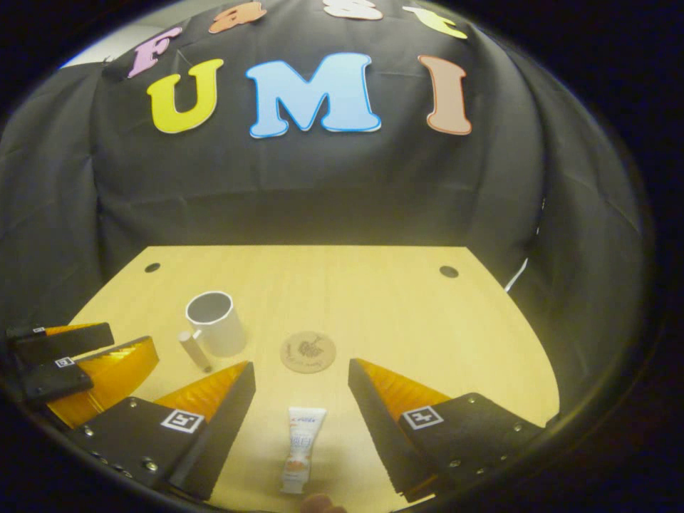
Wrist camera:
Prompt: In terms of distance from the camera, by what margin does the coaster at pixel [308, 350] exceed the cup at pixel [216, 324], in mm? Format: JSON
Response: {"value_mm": 77}

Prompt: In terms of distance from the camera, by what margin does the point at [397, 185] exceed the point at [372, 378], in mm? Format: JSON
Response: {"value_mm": 488}

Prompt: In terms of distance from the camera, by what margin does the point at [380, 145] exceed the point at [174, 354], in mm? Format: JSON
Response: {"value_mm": 263}

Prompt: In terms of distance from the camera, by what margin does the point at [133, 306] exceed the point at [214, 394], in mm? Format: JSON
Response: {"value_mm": 285}

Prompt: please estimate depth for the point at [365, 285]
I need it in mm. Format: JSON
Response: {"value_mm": 519}

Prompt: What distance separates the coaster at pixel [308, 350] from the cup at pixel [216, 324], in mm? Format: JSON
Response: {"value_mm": 153}

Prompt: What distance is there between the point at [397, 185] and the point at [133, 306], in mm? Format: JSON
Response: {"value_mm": 782}

